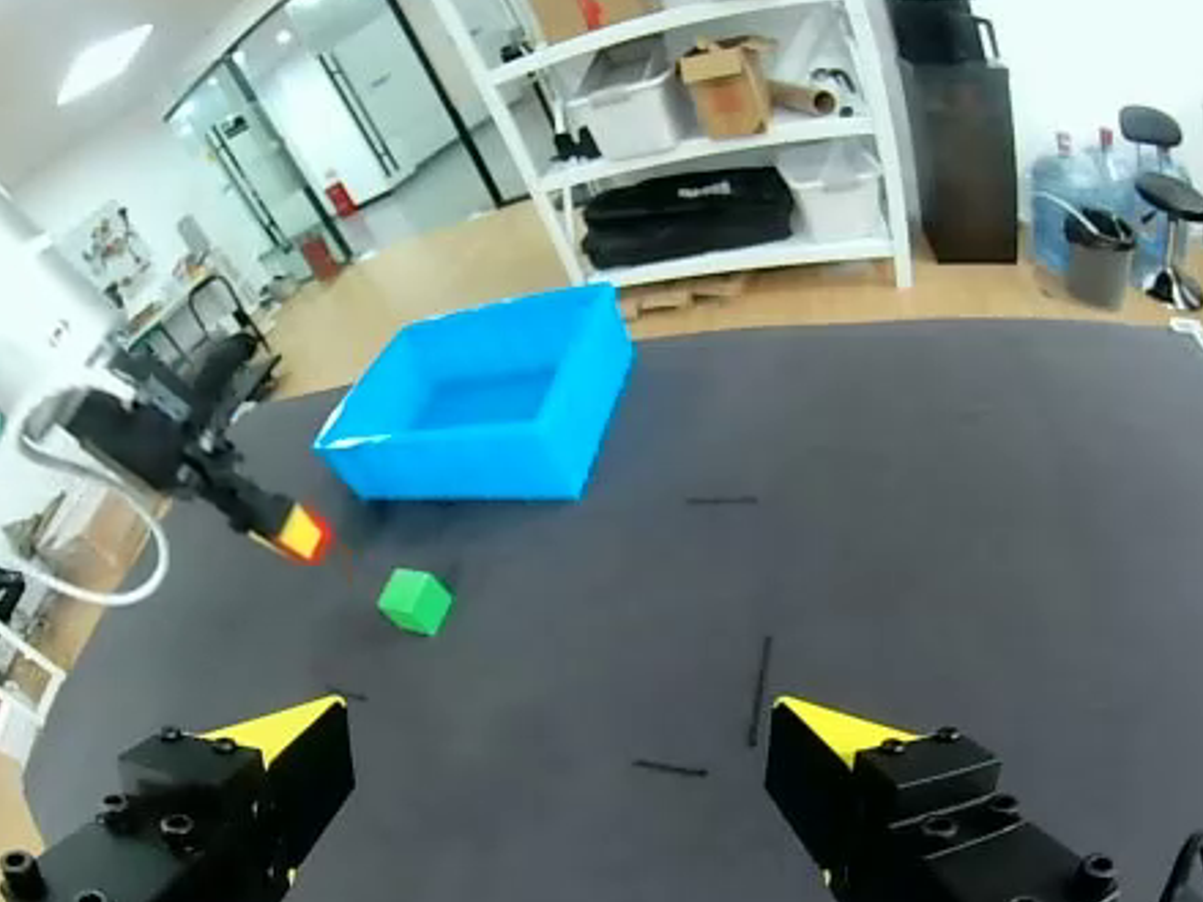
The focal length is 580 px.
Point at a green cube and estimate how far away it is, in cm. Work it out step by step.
Location: (414, 602)
Endpoints: (383, 584), (447, 616)
Size in pixels = sqrt((447 - 383)^2 + (616 - 584)^2) = 72 px
Physical size ≈ 4.7 cm
Distance = focal length * physical size / size in pixels = 580 * 4.7 / 72 = 37.9 cm
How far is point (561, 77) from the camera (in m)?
1.668
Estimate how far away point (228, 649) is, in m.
0.432
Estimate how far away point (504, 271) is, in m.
2.556
